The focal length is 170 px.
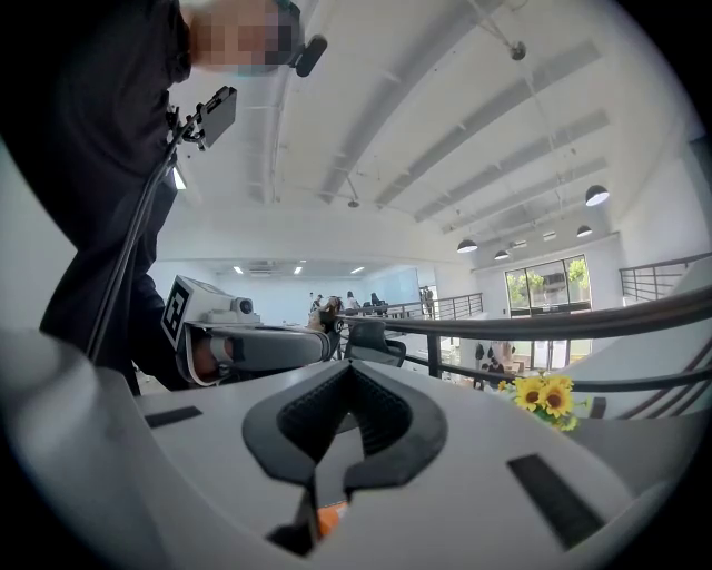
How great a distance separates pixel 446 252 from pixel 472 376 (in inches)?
220.30

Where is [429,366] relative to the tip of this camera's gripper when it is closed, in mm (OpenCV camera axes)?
(401, 390, 663)

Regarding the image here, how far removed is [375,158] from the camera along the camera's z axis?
8.993ft

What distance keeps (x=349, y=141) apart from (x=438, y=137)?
1.583 metres

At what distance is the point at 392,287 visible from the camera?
6.191 meters

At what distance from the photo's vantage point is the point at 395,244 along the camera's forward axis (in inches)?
173.61

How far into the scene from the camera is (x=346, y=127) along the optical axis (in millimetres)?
1961

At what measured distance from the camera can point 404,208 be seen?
4.504 metres

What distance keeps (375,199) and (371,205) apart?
214 mm

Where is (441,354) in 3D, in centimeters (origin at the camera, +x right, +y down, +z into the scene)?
(45.3, 38.1, 77.4)

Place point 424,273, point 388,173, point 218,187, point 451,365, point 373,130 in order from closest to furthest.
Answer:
point 451,365, point 373,130, point 218,187, point 388,173, point 424,273

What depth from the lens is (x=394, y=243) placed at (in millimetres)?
4394

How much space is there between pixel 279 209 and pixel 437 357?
3.717 metres

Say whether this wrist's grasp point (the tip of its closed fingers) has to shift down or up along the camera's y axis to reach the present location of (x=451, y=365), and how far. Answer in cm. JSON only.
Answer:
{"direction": "down", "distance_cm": 34.9}

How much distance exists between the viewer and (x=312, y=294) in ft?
20.062

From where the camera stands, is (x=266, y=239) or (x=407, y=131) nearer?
(x=407, y=131)

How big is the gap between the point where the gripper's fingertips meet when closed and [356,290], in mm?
6164

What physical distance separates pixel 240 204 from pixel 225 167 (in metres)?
0.927

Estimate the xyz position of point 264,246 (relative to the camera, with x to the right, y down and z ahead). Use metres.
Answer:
(-1.739, -0.672, 3.006)

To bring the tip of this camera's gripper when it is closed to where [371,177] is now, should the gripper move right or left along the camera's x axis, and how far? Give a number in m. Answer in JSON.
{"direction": "right", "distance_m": 0.376}

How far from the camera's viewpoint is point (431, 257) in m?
4.899

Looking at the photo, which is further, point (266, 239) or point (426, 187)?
point (426, 187)

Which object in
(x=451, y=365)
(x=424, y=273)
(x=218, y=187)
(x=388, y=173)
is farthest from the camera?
(x=424, y=273)

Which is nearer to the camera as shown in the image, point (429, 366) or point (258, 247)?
point (429, 366)

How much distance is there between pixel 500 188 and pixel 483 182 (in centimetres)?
66.1

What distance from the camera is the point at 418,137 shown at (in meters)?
2.255

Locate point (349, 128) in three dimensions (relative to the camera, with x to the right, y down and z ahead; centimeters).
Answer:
(-5.8, -226.6, 198.6)
